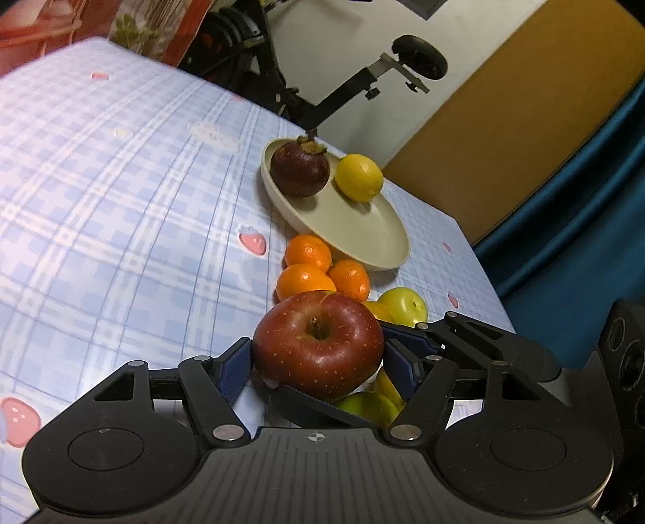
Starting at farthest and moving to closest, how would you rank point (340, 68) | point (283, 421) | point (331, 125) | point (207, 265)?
1. point (331, 125)
2. point (340, 68)
3. point (207, 265)
4. point (283, 421)

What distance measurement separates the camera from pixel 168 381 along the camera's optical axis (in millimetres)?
85

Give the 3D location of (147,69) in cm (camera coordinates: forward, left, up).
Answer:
(27.9, 22.3, 26.5)

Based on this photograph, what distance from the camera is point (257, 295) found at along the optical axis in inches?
7.00

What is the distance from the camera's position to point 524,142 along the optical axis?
54.4 centimetres

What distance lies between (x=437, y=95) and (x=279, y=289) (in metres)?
1.275

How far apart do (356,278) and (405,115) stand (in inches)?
47.38

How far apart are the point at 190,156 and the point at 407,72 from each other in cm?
90.0

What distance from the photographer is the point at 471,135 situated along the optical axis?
589 millimetres

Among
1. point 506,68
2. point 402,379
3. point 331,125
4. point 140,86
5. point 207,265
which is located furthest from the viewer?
point 331,125

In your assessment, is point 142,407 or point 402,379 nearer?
point 142,407

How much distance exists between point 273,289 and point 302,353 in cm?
7.8

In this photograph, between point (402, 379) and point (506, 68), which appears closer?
point (402, 379)

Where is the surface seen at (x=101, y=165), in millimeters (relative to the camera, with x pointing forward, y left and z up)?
(157, 148, 73)

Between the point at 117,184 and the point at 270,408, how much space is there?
166 millimetres

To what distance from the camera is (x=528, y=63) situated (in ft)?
1.437

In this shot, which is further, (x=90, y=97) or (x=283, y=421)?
(x=90, y=97)

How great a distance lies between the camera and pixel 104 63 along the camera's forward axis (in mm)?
231

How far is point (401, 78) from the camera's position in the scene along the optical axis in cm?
104.5

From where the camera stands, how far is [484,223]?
687mm

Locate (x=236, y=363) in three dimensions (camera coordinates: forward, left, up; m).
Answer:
(0.110, 0.032, -0.035)

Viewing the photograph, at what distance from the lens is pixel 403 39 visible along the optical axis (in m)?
0.664

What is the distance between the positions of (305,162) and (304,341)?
182 millimetres
